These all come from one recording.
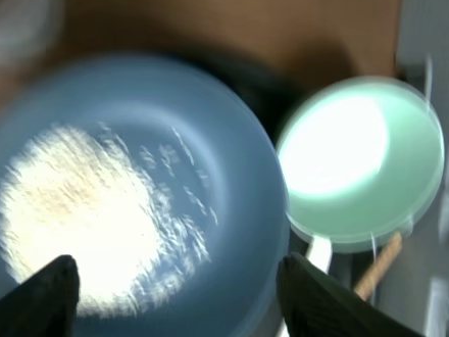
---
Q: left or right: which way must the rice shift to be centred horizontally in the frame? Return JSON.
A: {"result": "right"}
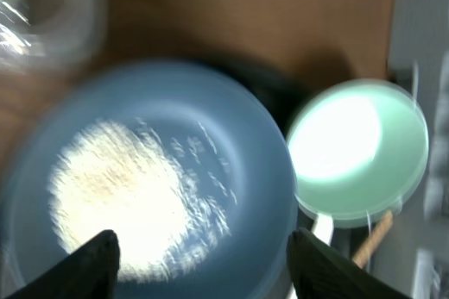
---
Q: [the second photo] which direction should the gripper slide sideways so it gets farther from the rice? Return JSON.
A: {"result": "right"}
